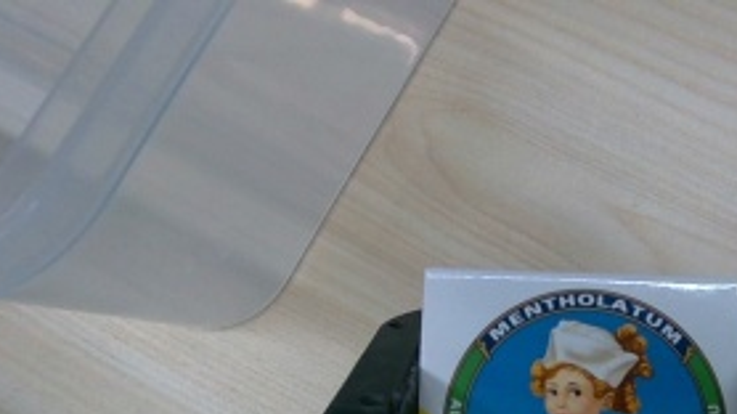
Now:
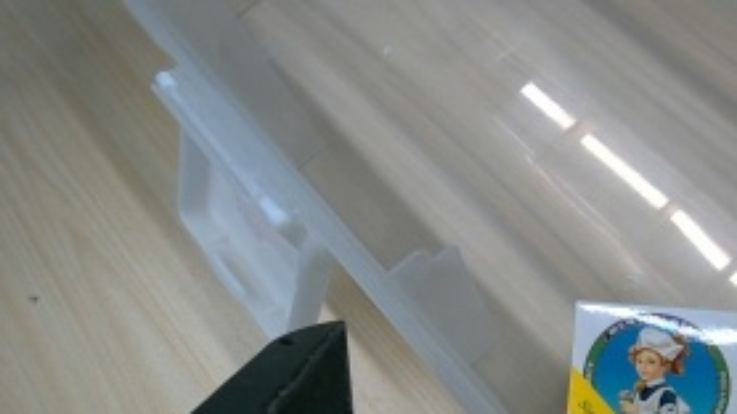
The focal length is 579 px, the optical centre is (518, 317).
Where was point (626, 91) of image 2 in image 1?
out of view
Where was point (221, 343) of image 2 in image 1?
out of view
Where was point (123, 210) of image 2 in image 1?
out of view
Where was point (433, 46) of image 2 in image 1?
out of view
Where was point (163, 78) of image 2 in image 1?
out of view
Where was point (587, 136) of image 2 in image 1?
out of view
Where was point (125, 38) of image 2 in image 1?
out of view
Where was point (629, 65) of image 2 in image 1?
out of view
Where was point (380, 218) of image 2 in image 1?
out of view
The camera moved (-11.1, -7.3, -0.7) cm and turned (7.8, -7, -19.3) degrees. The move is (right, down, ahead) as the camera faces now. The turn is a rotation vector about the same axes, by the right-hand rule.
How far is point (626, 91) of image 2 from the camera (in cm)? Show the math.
Match in image 1: out of view, so can't triangulate
Depth by eye ~ 25.6 cm
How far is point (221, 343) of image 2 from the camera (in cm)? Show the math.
Match in image 1: out of view, so can't triangulate
Depth by eye ~ 23.7 cm
